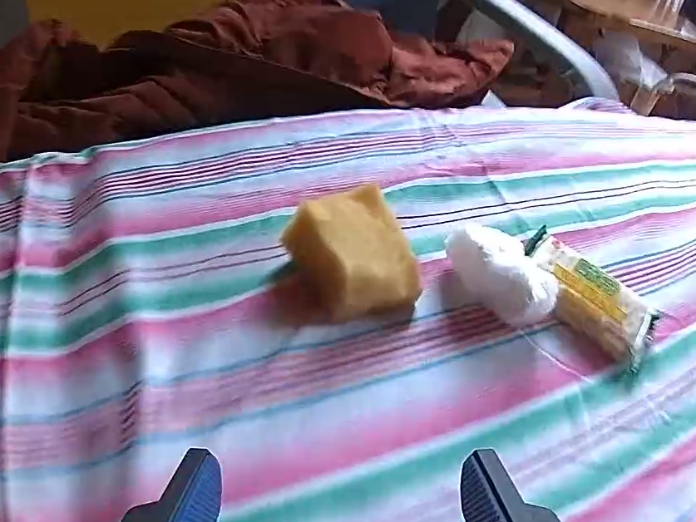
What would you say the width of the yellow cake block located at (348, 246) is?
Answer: about 6.2 centimeters
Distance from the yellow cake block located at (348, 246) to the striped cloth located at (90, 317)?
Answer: about 15.0 centimeters
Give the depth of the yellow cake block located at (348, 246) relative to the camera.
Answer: about 27.0 centimeters
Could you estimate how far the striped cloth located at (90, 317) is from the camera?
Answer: about 26.5 centimeters
